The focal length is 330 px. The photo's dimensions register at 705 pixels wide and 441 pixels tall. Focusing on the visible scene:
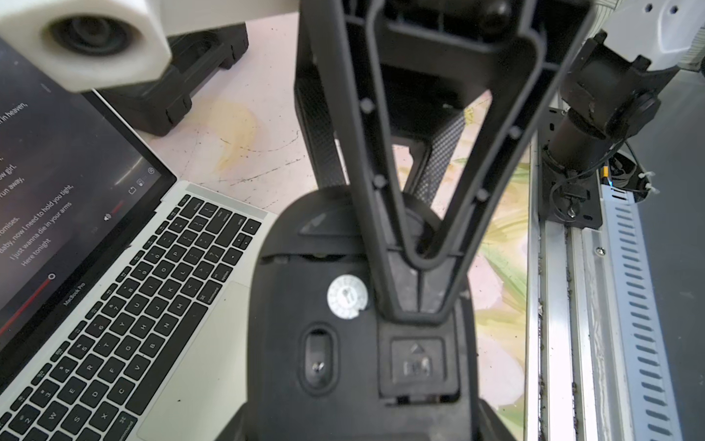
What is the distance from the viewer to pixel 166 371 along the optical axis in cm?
28.7

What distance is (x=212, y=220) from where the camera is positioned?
374mm

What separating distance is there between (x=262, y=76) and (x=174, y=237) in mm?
295

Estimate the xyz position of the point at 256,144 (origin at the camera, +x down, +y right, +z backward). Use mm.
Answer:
(-95, -129, -454)

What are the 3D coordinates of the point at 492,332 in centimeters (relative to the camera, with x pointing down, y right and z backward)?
(10.4, 14.0, -32.1)

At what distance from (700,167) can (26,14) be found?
665 mm

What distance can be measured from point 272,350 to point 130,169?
1.201 feet

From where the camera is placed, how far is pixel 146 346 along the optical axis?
11.76 inches

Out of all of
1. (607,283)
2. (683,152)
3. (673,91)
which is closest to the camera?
(607,283)

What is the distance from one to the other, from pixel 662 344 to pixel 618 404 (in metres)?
0.083

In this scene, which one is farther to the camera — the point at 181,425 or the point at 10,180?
the point at 10,180

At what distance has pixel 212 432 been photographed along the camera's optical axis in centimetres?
26.3

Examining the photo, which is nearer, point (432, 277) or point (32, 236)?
point (432, 277)

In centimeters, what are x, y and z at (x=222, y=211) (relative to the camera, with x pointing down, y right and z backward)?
(-0.9, -14.8, -38.2)

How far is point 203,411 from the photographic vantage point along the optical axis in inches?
10.68

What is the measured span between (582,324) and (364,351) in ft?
1.129

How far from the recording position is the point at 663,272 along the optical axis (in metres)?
0.355

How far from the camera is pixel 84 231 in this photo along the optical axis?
328mm

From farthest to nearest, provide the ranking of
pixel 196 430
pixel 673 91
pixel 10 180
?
pixel 673 91 → pixel 10 180 → pixel 196 430

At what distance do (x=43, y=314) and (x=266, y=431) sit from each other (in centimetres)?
34.8

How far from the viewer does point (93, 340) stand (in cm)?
30.1

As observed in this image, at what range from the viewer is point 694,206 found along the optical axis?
1.333 feet
